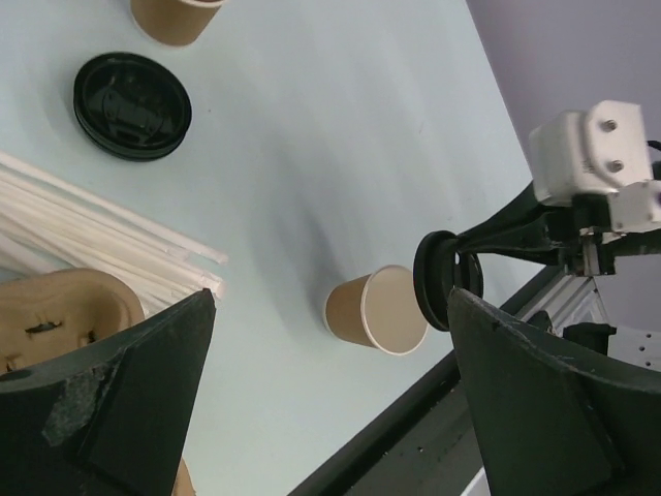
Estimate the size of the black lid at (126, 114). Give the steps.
Real span ~ 8.9 cm
Endpoints: (108, 150), (153, 61)
Apparent span = sqrt((153 - 108)**2 + (150 - 61)**2) = 100 px
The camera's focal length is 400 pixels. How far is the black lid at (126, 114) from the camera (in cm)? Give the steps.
Distance from the camera = focal length * real span / apparent span = 400 * 8.9 / 100 = 35.6 cm
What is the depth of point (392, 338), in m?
0.388
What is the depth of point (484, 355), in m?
0.114
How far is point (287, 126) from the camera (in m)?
0.466
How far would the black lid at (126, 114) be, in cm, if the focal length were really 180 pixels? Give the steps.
Distance from the camera = focal length * real span / apparent span = 180 * 8.9 / 100 = 16.0 cm
